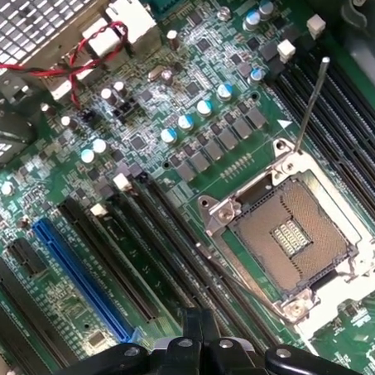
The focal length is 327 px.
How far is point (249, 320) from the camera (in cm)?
19.6
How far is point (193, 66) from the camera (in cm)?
19.6
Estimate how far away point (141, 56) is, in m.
0.193
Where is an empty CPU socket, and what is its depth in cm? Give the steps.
Pixel: (297, 240)
Endpoints: (262, 199), (321, 277)
Size in the image = √((321 - 262)² + (277 - 199)²) = 98 px
Actual size ≈ 5.9 cm
Depth = focal length × actual size / size in the image = 327 × 5.9 / 98 = 19.7 cm
